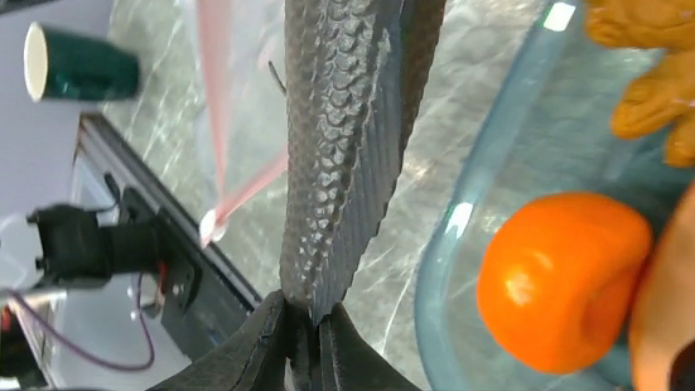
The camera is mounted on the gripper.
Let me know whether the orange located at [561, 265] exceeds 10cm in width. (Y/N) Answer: N
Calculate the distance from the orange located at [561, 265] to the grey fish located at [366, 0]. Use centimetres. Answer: 15.2cm
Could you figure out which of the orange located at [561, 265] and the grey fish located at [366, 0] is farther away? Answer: the orange
